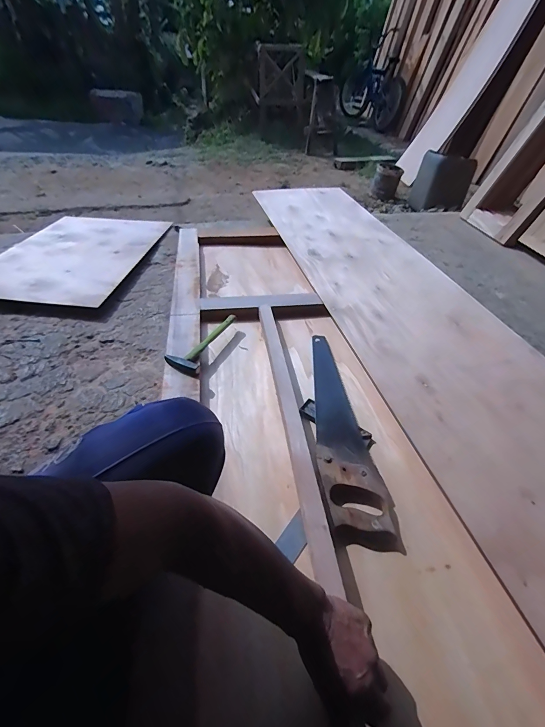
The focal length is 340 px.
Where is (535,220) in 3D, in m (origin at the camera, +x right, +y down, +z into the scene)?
(1.148, -0.621, 1.490)

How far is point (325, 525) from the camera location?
527mm

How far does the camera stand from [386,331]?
932 mm

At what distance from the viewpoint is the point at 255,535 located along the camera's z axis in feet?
1.187

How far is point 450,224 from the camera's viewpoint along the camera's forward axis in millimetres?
1742

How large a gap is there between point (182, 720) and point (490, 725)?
14.28 inches

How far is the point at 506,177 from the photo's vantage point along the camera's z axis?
1704mm

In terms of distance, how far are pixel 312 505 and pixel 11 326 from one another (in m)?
1.038

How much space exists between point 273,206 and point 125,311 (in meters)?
0.868

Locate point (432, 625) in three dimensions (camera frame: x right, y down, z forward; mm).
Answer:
(228, 373, 487)

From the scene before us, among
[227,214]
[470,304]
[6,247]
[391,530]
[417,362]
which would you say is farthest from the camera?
[227,214]

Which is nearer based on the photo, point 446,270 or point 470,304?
point 470,304

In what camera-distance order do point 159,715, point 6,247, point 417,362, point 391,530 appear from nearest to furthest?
point 159,715 < point 391,530 < point 417,362 < point 6,247

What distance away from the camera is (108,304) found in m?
1.115

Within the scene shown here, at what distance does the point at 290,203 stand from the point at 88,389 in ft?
4.072

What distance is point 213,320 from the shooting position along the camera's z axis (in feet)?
3.179

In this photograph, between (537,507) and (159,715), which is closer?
(159,715)

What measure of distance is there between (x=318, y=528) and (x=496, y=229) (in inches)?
67.99

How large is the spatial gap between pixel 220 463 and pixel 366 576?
1.088 feet

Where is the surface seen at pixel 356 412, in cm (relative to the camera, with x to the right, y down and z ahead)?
(18.7, 10.9, 75.9)

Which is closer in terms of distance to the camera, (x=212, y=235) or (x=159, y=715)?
(x=159, y=715)

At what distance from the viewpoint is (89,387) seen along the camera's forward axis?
875 mm

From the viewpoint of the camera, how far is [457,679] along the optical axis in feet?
1.445
